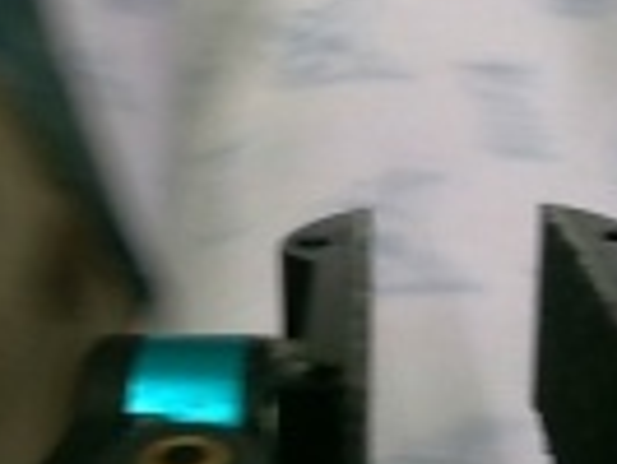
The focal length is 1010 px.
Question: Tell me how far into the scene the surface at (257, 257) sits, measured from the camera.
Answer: 0.197 m

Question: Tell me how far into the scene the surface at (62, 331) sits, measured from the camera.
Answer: 0.278 m

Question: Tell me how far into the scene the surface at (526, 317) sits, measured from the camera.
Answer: 0.171 m

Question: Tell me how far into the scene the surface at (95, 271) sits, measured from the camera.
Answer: 0.310 m

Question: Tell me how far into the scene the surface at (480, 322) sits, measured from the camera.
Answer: 0.171 m

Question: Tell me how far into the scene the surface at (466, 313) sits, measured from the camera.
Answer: 0.173 m

